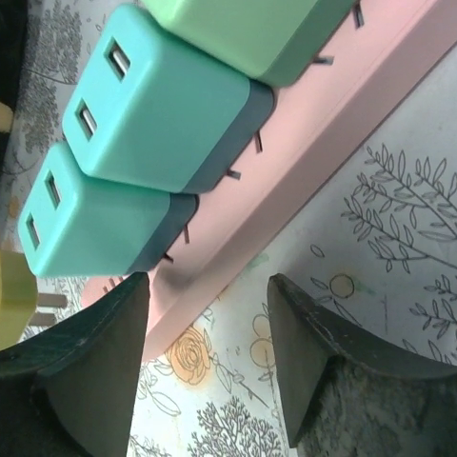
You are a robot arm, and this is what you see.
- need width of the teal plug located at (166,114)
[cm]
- Best guess: 4.8 centimetres.
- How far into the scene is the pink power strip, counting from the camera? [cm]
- It's about 10.0 centimetres away.
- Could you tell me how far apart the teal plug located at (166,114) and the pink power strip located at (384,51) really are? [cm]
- ~5.6 centimetres
